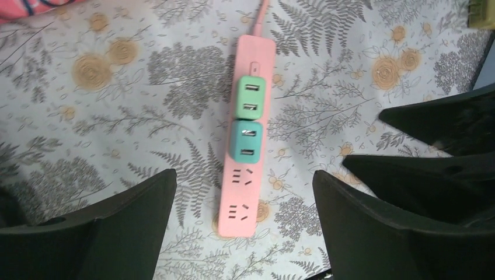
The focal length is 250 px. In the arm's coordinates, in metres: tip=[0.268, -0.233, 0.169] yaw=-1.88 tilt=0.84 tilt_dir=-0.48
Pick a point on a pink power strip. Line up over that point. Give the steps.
Pink power strip: pixel (244, 192)
Spot straight below the gripper: (224, 153)
Gap right in the picture ≈ 0.023 m
Gap up in the picture ≈ -0.045 m
Picture right, in the arm's axes = (cos(yaw), sin(yaw)) = (cos(-1.88), sin(-1.88)) = (-0.304, -0.953)
Picture up, in the arm's axes = (-sin(yaw), cos(yaw)) = (0.953, -0.304)
Move = gap right * picture right + gap up * picture up = 0.023 * (-0.304, -0.953) + (-0.045) * (0.953, -0.304) = (-0.050, -0.008) m
Target = tip + move = (0.268, -0.233) + (-0.050, -0.008) = (0.218, -0.241) m
Length of the move = sqrt((-0.050)^2 + (-0.008)^2) = 0.051 m
Lined up to begin with (within 0.02 m)? 0.051 >= 0.02, so no
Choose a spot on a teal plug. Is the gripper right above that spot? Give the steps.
Teal plug: pixel (245, 142)
Spot straight below the gripper: (224, 153)
Gap right in the picture ≈ 0.015 m
Gap up in the picture ≈ 0.014 m
Picture right, in the arm's axes = (cos(yaw), sin(yaw)) = (cos(-1.88), sin(-1.88)) = (-0.304, -0.953)
Picture up, in the arm's axes = (-sin(yaw), cos(yaw)) = (0.953, -0.304)
Move = gap right * picture right + gap up * picture up = 0.015 * (-0.304, -0.953) + 0.014 * (0.953, -0.304) = (0.009, -0.019) m
Target = tip + move = (0.268, -0.233) + (0.009, -0.019) = (0.277, -0.252) m
Length of the move = sqrt(0.009^2 + (-0.019)^2) = 0.021 m
Lined up (within 0.02 m)? 0.021 >= 0.02, so no
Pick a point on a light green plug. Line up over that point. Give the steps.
Light green plug: pixel (252, 98)
Spot straight below the gripper: (224, 153)
Gap right in the picture ≈ 0.022 m
Gap up in the picture ≈ 0.056 m
Picture right, in the arm's axes = (cos(yaw), sin(yaw)) = (cos(-1.88), sin(-1.88)) = (-0.304, -0.953)
Picture up, in the arm's axes = (-sin(yaw), cos(yaw)) = (0.953, -0.304)
Move = gap right * picture right + gap up * picture up = 0.022 * (-0.304, -0.953) + 0.056 * (0.953, -0.304) = (0.047, -0.038) m
Target = tip + move = (0.268, -0.233) + (0.047, -0.038) = (0.315, -0.271) m
Length of the move = sqrt(0.047^2 + (-0.038)^2) = 0.060 m
Lined up to begin with (within 0.02 m)? 0.060 >= 0.02, so no
